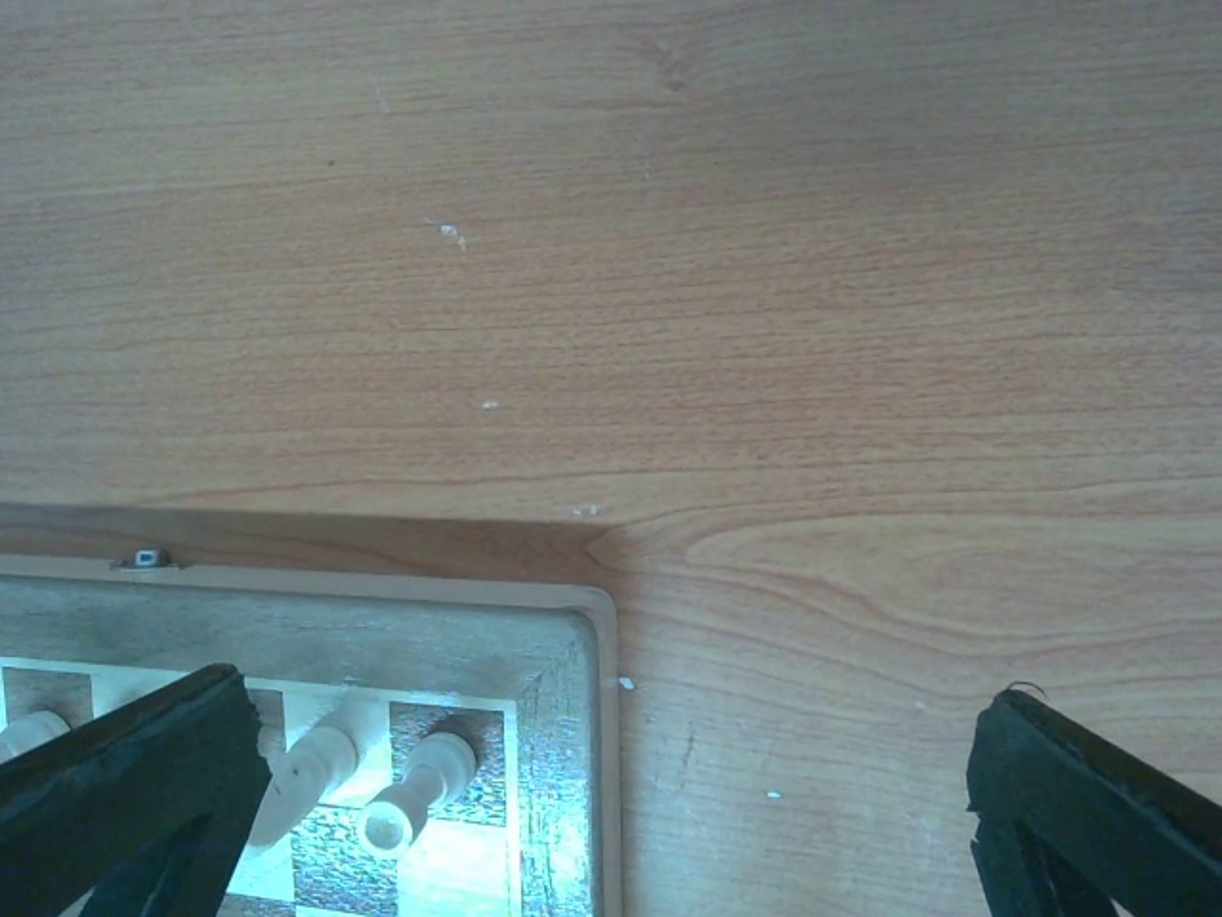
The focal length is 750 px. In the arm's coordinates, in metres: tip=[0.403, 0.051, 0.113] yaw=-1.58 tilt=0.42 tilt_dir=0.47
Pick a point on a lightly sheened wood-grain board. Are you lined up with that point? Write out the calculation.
Lightly sheened wood-grain board: at (783, 323)
Where the gripper would land: (701, 557)
Gap right in the image ≈ 0.019 m
Gap up in the image ≈ 0.059 m
Image right, in the arm's axes = (cos(yaw), sin(yaw)) = (cos(-1.58), sin(-1.58)) = (-0.009, -1.000)
Image up, in the arm's axes = (-sin(yaw), cos(yaw)) = (1.000, -0.009)
Move = gap right * image right + gap up * image up = 0.019 * (-0.009, -1.000) + 0.059 * (1.000, -0.009) = (0.059, -0.020) m
Target = tip + move = (0.403, 0.051) + (0.059, -0.020) = (0.462, 0.031) m
Distance to move = sqrt(0.059^2 + (-0.020)^2) = 0.062 m
Lined up (within 0.02 m)? 0.062 >= 0.02, so no
